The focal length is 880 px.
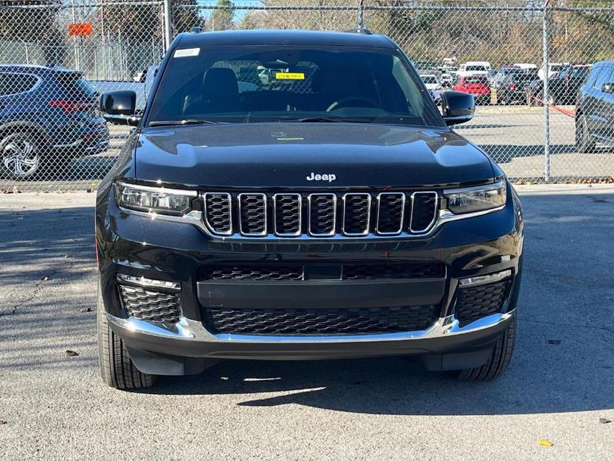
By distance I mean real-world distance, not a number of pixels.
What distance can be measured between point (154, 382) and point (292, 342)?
38.2 inches

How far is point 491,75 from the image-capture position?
91.5 ft

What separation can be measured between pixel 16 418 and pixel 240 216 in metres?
1.45

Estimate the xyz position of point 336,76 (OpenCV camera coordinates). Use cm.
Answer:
(19, -96, 547)

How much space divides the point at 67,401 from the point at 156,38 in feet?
62.0

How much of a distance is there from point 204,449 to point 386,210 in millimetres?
1279

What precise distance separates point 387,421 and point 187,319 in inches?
42.0

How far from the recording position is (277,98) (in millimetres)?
5234

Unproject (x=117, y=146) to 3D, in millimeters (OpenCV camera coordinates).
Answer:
(-3724, -1641, 17202)

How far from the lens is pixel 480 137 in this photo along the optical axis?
19.8 metres

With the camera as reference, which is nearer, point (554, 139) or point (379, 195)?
point (379, 195)

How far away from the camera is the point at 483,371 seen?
4.45 m

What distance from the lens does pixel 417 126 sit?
5.05 m

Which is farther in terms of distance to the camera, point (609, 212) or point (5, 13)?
point (5, 13)

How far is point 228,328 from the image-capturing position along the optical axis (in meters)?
3.77

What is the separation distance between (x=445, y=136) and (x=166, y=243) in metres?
1.77

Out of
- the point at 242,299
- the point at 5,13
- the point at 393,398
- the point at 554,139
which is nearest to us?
the point at 242,299

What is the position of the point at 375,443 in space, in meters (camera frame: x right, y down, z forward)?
(0.30, 0.92, 3.81)

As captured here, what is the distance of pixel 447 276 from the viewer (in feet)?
12.4

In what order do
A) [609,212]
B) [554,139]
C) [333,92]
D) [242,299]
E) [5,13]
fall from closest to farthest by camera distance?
[242,299], [333,92], [609,212], [554,139], [5,13]

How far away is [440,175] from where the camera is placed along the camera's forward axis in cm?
387

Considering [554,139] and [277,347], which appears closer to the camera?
[277,347]

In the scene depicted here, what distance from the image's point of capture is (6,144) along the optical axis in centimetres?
1272
